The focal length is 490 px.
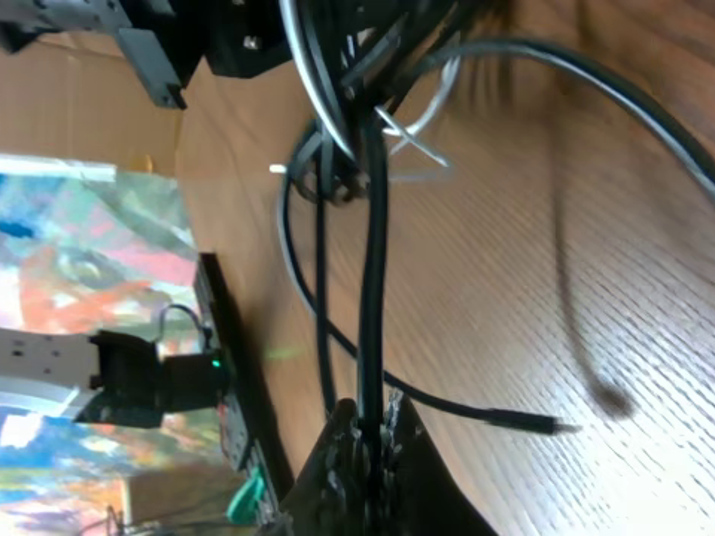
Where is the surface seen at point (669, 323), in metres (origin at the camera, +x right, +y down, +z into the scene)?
(0.108, 0.019, 0.165)

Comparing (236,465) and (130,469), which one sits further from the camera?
(130,469)

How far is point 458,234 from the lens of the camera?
0.26 metres

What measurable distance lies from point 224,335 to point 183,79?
0.40 meters

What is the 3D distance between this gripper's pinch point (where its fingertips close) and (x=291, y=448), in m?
0.38

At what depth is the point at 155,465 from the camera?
1.62 meters

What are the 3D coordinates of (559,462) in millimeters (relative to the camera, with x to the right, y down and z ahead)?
(86, 82, 203)

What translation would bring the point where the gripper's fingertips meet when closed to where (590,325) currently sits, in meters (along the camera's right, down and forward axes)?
(0.093, -0.012, 0.096)

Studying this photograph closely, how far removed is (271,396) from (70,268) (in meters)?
0.76

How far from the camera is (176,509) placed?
1.63 meters

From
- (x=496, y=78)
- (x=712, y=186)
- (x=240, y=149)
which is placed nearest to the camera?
(x=712, y=186)

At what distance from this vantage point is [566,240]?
7.91 inches

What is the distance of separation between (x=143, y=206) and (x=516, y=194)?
94.0 centimetres

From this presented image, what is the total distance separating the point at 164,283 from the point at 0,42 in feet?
3.21

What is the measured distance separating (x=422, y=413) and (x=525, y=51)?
7.83 inches

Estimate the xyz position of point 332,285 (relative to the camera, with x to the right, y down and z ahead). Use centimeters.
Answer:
(-1.9, 1.3, 37.9)

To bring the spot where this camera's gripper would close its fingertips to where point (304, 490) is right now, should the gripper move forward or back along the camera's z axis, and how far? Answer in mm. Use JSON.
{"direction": "back", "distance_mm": 35}

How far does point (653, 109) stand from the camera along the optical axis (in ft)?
0.56

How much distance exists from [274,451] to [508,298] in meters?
0.32

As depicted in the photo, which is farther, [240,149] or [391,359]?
[240,149]

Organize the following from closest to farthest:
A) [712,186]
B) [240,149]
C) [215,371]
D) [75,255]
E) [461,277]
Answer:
[712,186] < [461,277] < [215,371] < [240,149] < [75,255]

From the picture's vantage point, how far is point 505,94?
22.9 cm

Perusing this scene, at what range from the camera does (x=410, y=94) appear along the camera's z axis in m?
0.29

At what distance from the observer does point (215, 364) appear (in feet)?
1.75

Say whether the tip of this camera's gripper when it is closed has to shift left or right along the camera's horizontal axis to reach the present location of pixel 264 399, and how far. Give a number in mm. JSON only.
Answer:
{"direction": "left", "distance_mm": 97}

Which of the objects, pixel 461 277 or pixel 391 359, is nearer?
pixel 461 277

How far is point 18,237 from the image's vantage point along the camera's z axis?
93.8 centimetres
